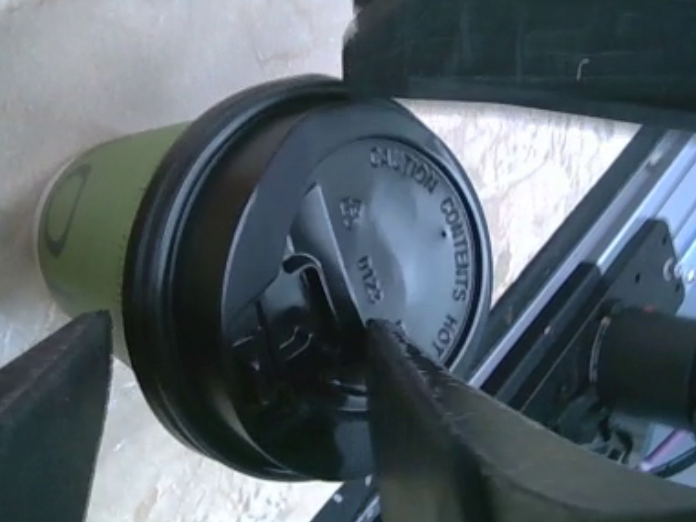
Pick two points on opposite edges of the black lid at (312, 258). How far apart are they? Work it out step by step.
Actual size ≈ 8.2 cm
Edges: (173, 429), (423, 124)
Size in the image = √((423 − 173)² + (429 − 124)²) = 394 px
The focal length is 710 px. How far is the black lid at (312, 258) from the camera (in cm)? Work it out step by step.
Depth = focal length × actual size ÷ size in the image = 710 × 8.2 ÷ 394 = 14.8 cm
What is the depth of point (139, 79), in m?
0.24
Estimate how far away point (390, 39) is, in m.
0.12
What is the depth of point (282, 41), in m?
0.28
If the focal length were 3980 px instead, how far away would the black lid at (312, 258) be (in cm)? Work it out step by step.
Depth = focal length × actual size ÷ size in the image = 3980 × 8.2 ÷ 394 = 82.8 cm
